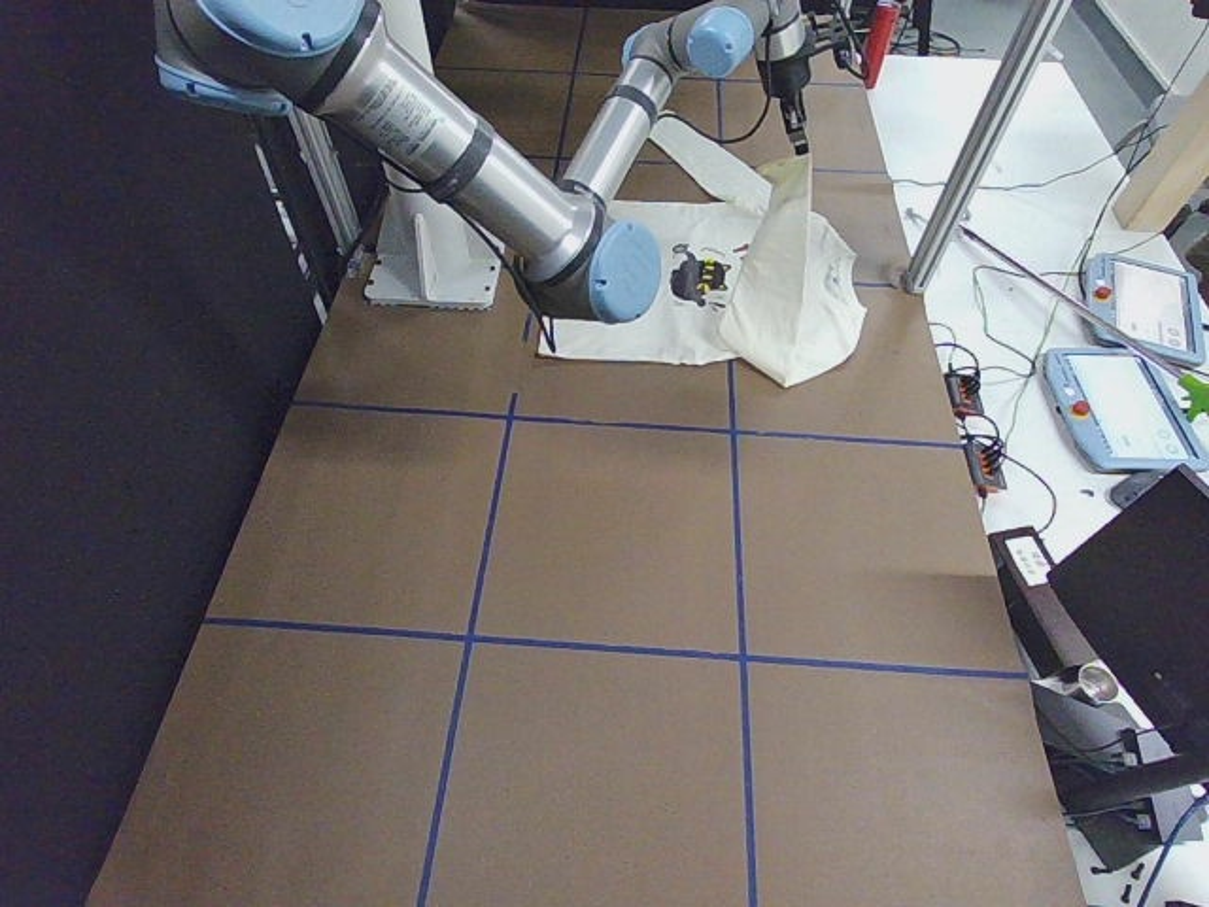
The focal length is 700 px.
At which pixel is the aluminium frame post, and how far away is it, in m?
(1036, 31), 1.015 m
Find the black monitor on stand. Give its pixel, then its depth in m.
(1113, 633), 0.927 m
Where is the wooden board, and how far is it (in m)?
(1172, 171), 1.592 m
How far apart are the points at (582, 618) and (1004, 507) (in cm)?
80.5
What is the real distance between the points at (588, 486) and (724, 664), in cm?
35.7
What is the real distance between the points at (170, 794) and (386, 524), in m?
0.445
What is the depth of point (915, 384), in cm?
129.9
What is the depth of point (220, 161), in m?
1.065
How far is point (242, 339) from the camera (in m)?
1.178
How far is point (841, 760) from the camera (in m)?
0.927
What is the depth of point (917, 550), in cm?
110.3
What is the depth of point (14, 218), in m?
0.708
